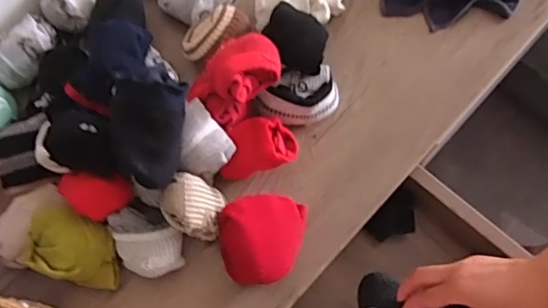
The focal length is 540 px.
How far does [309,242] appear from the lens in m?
0.543

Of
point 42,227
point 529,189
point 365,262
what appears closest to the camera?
point 42,227

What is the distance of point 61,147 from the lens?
1.629 feet

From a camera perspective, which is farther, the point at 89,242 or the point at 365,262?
the point at 365,262

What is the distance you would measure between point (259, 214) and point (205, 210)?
5.0 centimetres

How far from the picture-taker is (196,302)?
1.746 feet

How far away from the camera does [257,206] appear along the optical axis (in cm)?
51.3

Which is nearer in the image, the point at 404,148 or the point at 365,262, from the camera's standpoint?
the point at 404,148

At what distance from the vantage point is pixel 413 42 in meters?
0.590

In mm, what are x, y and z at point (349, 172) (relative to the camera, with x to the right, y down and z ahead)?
(79, 20, 565)

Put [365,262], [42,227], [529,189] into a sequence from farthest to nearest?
[529,189] > [365,262] > [42,227]

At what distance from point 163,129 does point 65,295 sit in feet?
0.713

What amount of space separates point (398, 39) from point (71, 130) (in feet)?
1.156

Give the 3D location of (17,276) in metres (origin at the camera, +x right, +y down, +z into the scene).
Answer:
(-0.262, 0.125, 0.550)

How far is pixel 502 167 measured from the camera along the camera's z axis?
1224 millimetres

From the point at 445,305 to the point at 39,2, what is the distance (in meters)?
0.524

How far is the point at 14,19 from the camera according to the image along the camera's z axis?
1.912 feet

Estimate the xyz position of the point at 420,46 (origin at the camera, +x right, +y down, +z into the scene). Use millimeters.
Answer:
(160, -118, 590)

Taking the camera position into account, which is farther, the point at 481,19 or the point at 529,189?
the point at 529,189

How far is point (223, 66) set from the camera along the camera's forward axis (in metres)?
0.488

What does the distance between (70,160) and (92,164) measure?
1.9 cm

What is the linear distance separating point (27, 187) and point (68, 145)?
0.086 meters

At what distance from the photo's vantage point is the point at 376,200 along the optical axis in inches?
21.98
